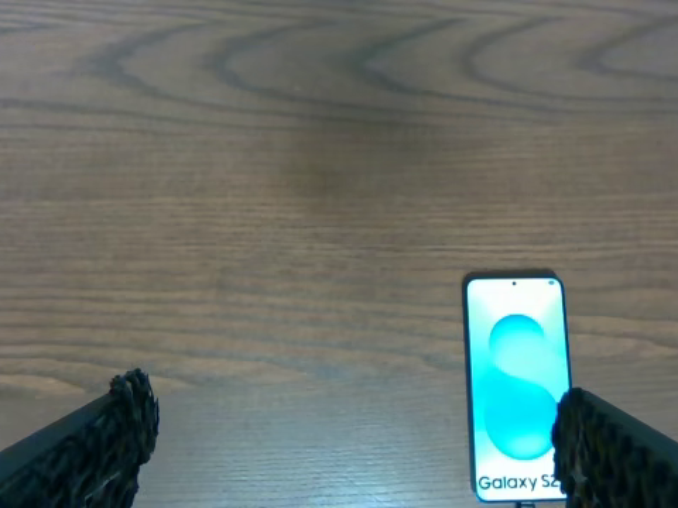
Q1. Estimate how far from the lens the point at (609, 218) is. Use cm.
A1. 35.5 cm

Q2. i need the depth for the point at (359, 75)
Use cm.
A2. 37.2 cm

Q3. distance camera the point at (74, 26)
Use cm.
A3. 37.5 cm

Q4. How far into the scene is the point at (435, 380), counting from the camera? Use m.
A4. 0.332 m

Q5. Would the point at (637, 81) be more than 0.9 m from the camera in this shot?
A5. no

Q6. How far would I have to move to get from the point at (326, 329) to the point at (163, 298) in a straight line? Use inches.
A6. 4.8 in

